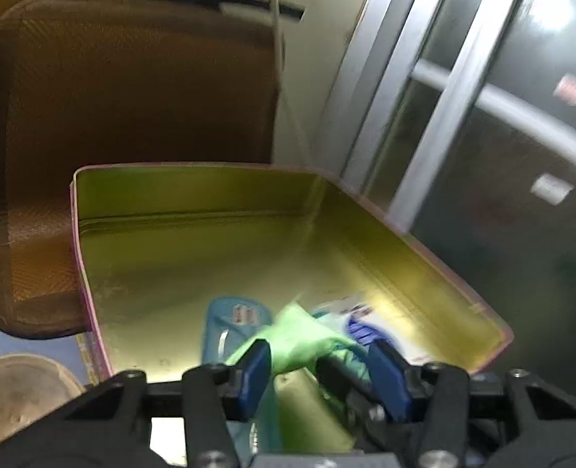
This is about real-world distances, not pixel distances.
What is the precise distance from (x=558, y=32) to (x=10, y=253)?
589 millimetres

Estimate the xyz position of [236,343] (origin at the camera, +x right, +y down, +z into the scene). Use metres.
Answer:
(-0.033, 0.068, 0.230)

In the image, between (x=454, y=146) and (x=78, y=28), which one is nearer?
(x=78, y=28)

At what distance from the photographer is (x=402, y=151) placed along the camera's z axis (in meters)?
0.503

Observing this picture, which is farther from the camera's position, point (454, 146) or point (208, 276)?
point (454, 146)

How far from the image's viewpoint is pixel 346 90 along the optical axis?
0.508m

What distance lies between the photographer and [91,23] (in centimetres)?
27.0

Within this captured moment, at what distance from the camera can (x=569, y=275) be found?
32.0 centimetres

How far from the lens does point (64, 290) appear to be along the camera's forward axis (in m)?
0.263

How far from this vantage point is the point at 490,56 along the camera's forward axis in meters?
0.350

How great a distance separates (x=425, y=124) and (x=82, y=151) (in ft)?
1.358

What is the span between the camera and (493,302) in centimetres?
39.6

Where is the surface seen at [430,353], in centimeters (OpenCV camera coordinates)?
(12.7, 10.7, 31.0)

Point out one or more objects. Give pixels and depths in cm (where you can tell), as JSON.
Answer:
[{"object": "open pink tin", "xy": [194, 200], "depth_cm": 37.8}, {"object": "green cloth", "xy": [301, 338], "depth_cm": 22.4}, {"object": "glass door", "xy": [571, 164]}, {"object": "blue bottle", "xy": [229, 322], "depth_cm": 24.5}, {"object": "beige lid", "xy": [10, 399]}]

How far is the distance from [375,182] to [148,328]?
396mm

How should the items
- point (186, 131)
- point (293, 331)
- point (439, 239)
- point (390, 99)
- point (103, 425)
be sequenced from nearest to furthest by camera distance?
point (103, 425) < point (293, 331) < point (186, 131) < point (439, 239) < point (390, 99)

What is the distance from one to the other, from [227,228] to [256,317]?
17.1 centimetres

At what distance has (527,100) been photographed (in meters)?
0.335
